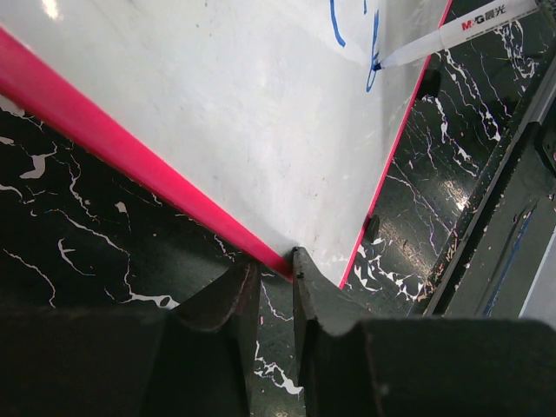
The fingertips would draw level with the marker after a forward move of 7cm.
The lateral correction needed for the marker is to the right.
